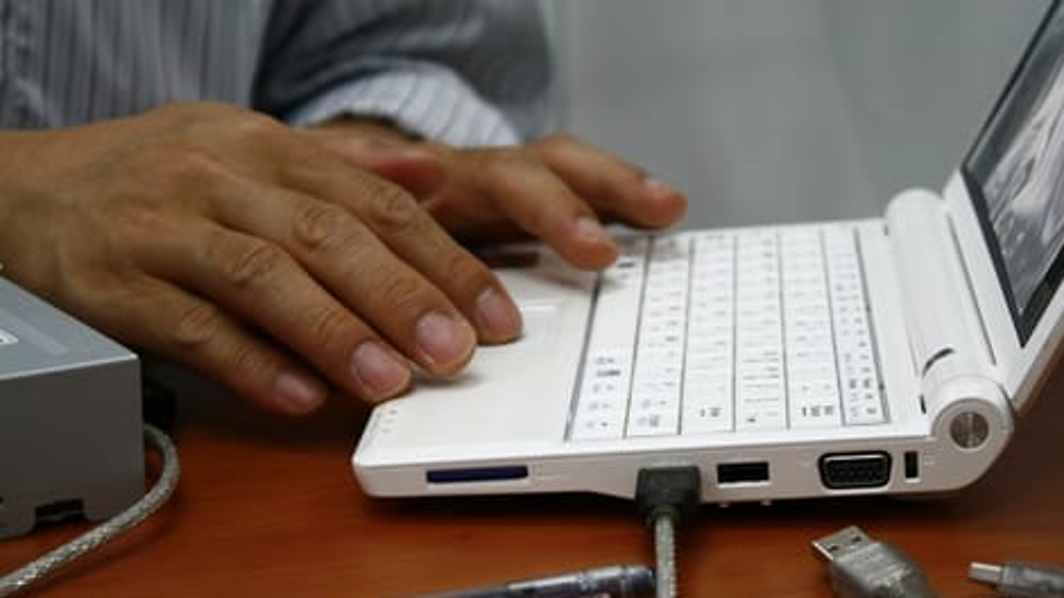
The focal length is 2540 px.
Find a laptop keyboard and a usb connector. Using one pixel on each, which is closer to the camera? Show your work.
Laptop keyboard: pixel (730, 336), depth ≈ 71.5 cm
Usb connector: pixel (1058, 590), depth ≈ 59.3 cm
Depths: 59.3 < 71.5
Closer to the camera: usb connector
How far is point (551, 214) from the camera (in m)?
0.79
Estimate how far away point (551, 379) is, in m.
0.70
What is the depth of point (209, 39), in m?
0.99
